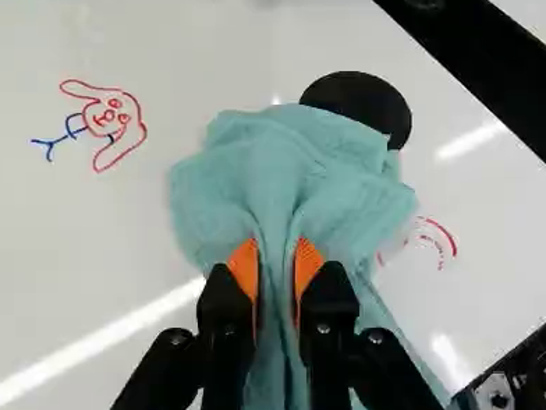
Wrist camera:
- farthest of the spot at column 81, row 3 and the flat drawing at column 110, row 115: the spot at column 81, row 3
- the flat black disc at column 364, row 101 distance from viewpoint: 26.7 centimeters
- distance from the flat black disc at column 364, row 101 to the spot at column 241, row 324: 20.9 centimeters
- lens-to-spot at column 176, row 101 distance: 27.0 centimeters
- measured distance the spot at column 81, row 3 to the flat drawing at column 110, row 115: 14.6 centimeters
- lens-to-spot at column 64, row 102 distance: 27.0 centimeters
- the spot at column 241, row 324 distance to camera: 12.6 centimeters
